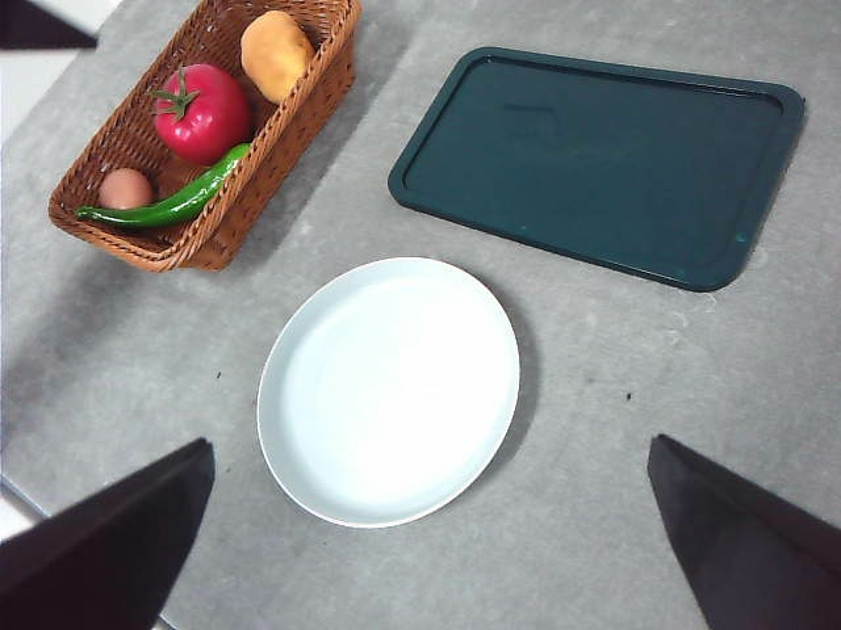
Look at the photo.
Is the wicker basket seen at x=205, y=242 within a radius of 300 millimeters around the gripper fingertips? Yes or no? no
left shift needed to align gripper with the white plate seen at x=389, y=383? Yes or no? yes
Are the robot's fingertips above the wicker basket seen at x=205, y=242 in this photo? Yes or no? no
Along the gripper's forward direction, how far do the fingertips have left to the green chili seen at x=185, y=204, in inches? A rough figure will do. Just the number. 15
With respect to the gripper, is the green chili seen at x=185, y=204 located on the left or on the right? left
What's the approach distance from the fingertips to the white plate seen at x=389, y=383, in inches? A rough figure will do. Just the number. 10
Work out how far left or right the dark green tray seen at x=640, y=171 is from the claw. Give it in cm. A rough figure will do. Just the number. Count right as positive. 15
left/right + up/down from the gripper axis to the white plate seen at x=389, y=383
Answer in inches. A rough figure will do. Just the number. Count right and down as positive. -1, 5
